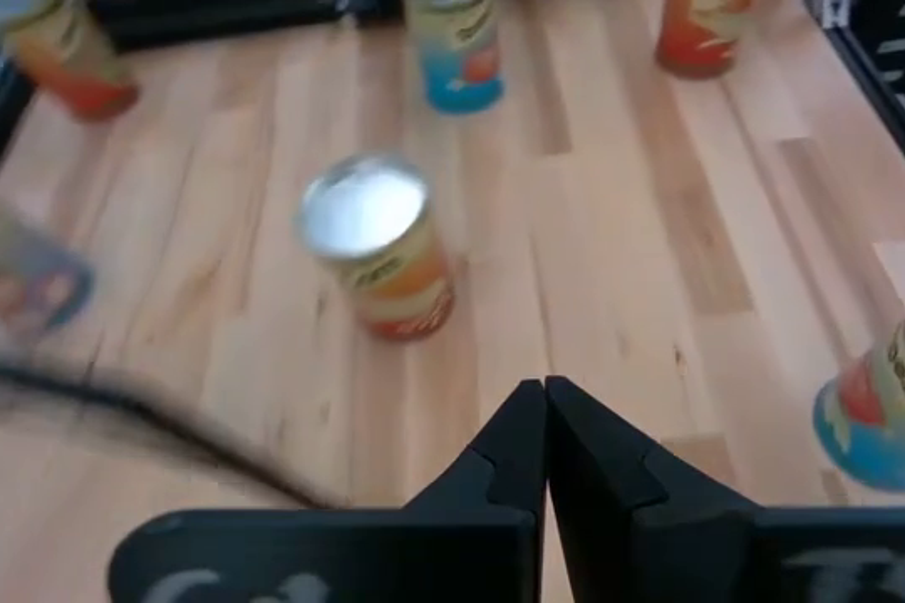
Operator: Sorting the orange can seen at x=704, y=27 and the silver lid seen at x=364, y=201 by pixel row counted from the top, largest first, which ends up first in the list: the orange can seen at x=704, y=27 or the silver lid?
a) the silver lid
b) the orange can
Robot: a
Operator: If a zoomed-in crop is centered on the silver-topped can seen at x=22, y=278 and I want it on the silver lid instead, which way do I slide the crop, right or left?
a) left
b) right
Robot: b
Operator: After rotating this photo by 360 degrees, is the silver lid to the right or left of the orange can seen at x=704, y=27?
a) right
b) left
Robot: b
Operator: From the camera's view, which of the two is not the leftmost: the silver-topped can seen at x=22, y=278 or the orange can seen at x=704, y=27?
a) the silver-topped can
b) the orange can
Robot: b
